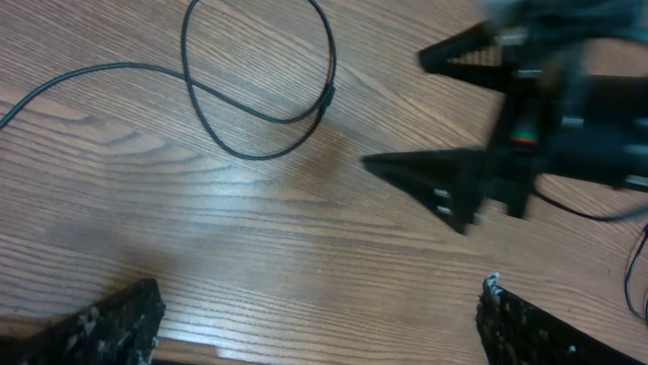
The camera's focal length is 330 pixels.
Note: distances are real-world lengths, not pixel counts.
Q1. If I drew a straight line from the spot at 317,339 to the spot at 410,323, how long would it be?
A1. About 132 millimeters.

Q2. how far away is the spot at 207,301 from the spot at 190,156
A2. About 151 millimeters.

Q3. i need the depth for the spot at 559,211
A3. About 546 millimeters.

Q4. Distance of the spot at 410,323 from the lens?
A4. About 434 millimeters.

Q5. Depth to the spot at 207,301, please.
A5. About 341 millimeters.

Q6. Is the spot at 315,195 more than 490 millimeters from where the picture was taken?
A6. No.

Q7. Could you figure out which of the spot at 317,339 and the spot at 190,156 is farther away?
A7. The spot at 317,339.

